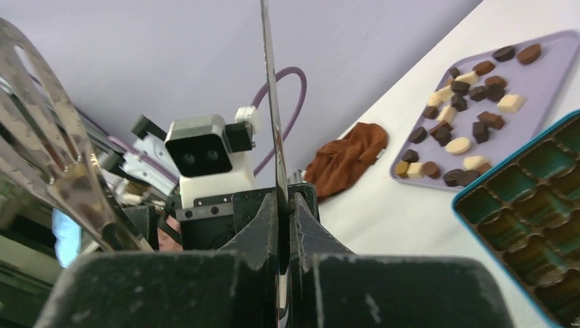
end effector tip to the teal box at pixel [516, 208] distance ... 0.315 m
